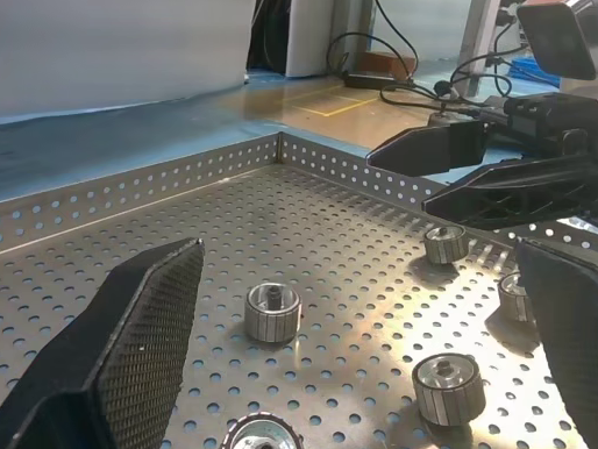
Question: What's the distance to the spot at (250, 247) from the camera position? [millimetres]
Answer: Somewhere near 384 millimetres.

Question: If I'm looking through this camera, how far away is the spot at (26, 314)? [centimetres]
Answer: I'd say 28.7 centimetres.

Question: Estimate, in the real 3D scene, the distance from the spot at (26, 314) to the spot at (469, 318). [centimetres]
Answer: My estimate is 28.8 centimetres.

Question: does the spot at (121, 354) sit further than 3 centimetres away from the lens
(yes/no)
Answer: Yes

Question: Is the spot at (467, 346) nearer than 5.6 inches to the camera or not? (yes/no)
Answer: No

